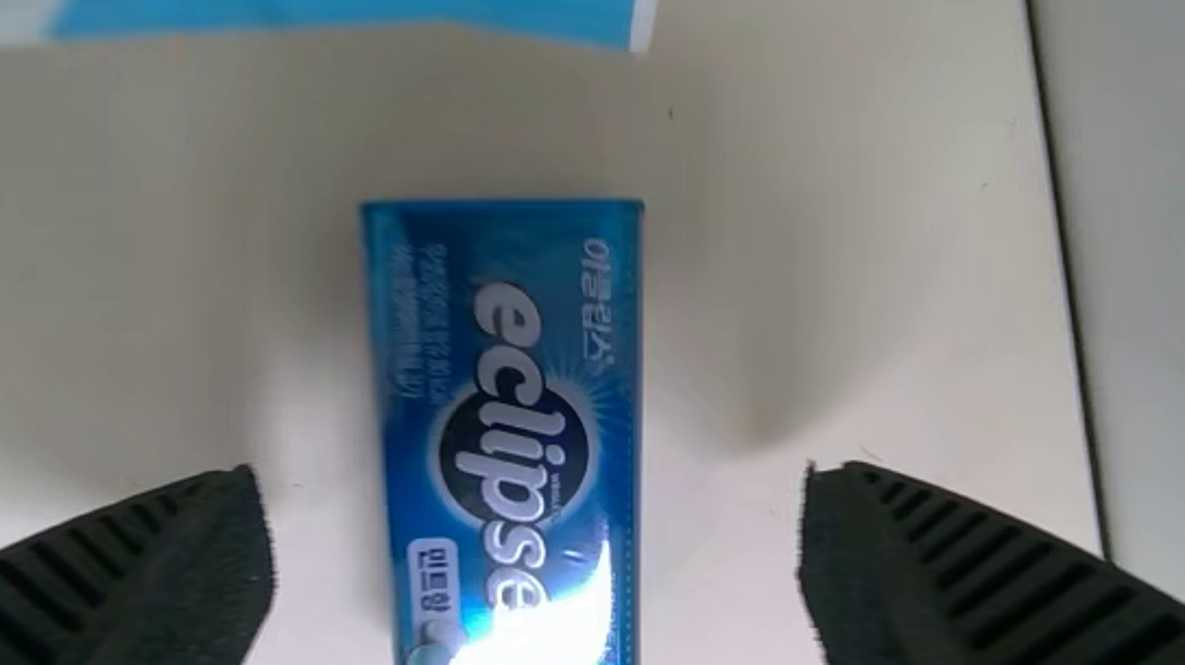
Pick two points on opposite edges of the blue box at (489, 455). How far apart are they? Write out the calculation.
Physical size ~ 3.6 cm
Edge pixels: (385, 458), (638, 453)
Size in pixels = sqrt((638 - 385)**2 + (458 - 453)**2) = 253 px
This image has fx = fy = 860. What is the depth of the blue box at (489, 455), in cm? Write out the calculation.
Depth = focal length * physical size / size in pixels = 860 * 3.6 / 253 = 12.2 cm
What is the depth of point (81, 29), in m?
0.118
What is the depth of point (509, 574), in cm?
12.4
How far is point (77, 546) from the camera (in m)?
0.093
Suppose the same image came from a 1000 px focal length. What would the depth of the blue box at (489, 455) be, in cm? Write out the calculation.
Depth = focal length * physical size / size in pixels = 1000 * 3.6 / 253 = 14.2 cm
